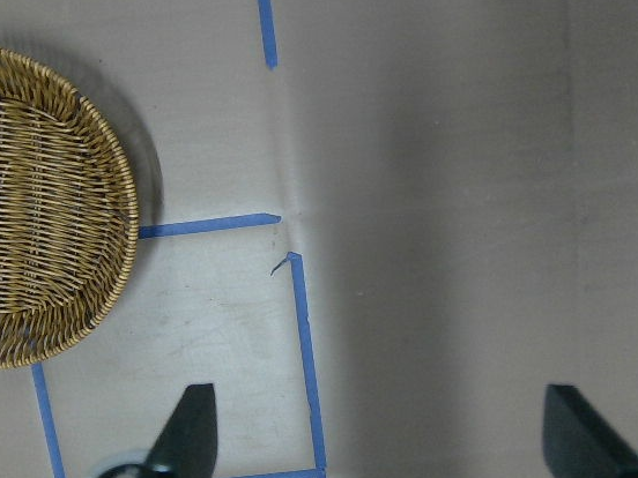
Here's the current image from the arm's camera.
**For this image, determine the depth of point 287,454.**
49.2 centimetres

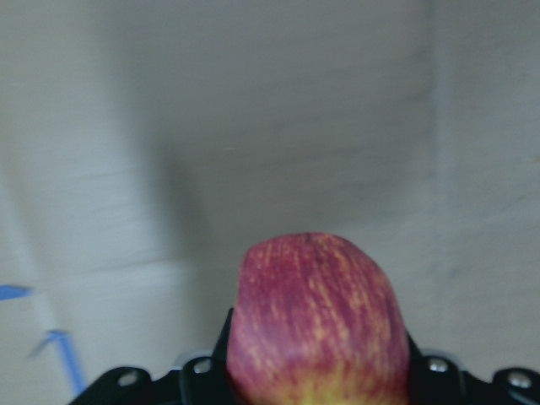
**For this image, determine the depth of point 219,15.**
21.6 centimetres

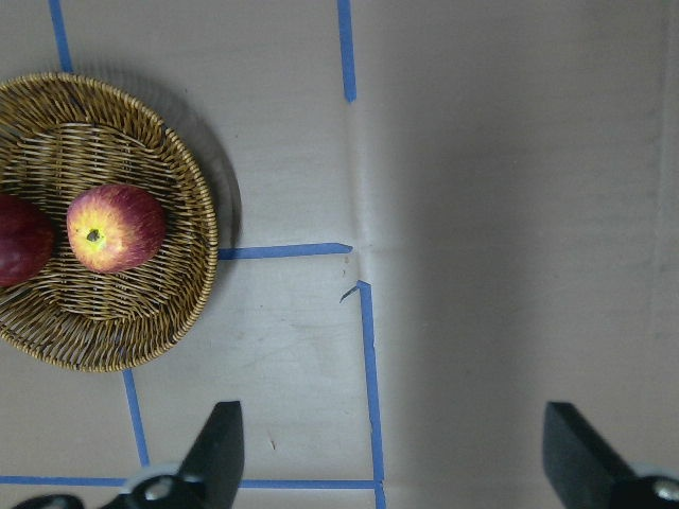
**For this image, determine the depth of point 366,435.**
46.9 centimetres

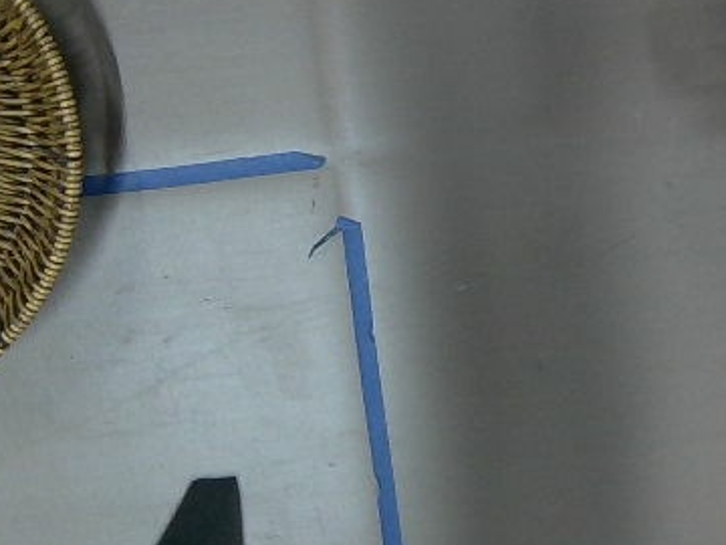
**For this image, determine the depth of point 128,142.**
46.4 centimetres

